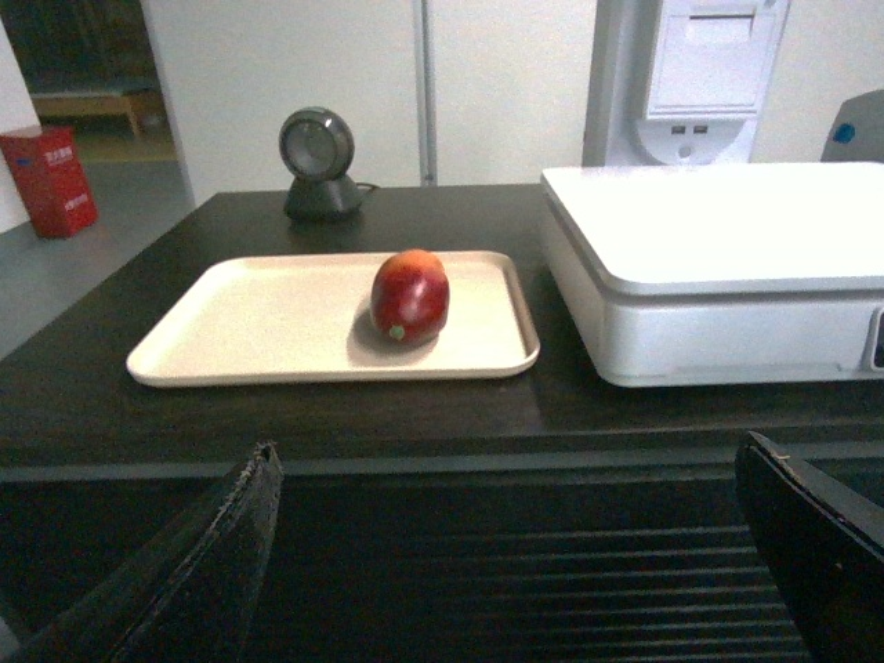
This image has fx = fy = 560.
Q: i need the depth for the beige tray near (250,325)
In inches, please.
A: 19in.
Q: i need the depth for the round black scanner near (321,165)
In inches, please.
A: 28in.
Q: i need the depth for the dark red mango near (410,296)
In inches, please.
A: 16in.
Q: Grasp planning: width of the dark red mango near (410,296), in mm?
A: 60mm.
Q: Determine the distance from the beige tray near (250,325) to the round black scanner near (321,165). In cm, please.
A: 31cm.
